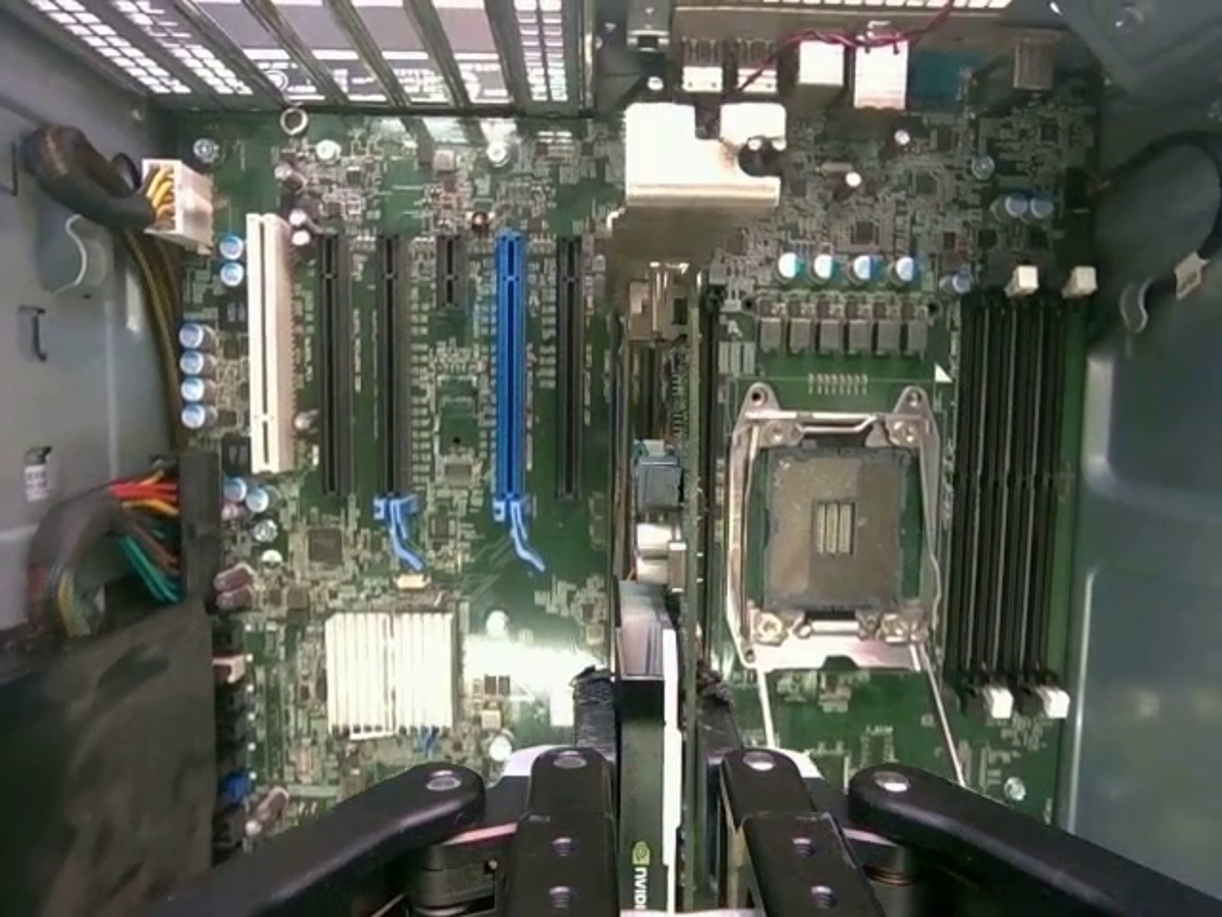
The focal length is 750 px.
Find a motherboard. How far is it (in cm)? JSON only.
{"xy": [413, 419], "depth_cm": 26.4}
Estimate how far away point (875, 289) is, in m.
0.265
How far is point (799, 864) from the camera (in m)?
0.079
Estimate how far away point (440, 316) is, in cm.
26.2
